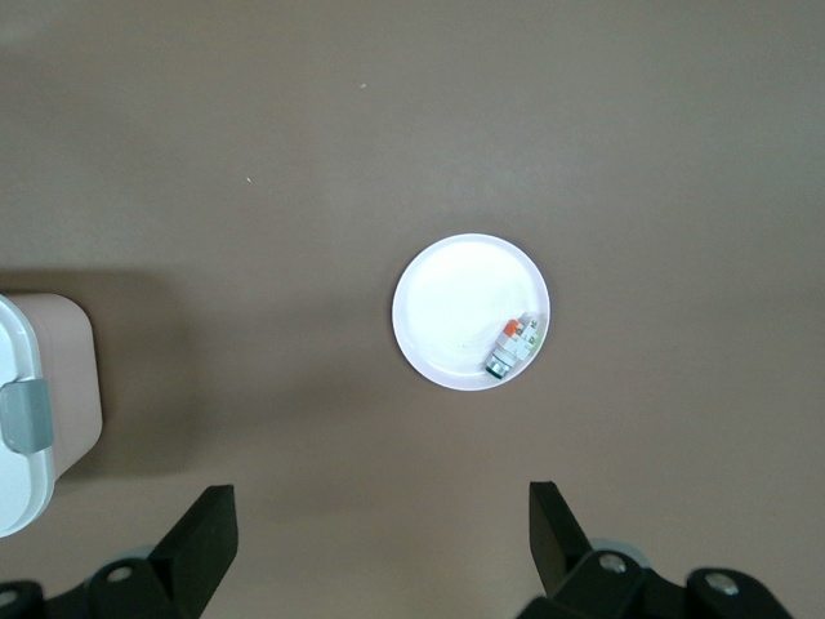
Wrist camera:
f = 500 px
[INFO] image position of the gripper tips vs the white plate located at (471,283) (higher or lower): lower
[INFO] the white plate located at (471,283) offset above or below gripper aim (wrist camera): 4.3 cm up
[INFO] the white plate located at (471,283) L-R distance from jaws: 8.1 cm to the right
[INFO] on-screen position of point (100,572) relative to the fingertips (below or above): below
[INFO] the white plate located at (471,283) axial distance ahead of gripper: 43.6 cm
